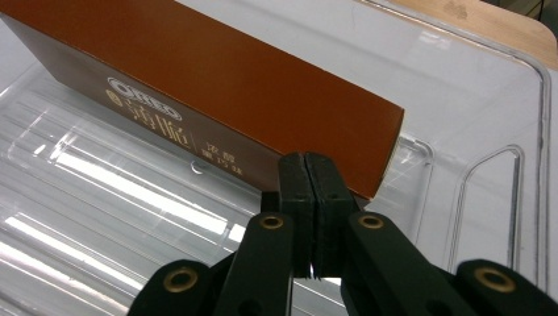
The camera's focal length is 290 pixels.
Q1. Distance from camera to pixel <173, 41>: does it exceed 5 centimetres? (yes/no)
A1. Yes

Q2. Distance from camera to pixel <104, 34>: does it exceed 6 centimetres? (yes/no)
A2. Yes

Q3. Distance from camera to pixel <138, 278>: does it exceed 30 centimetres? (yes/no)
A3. No

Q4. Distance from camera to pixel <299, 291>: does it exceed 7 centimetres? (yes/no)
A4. Yes

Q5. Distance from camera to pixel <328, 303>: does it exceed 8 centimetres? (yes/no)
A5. Yes

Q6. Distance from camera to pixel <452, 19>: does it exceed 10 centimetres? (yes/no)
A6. Yes

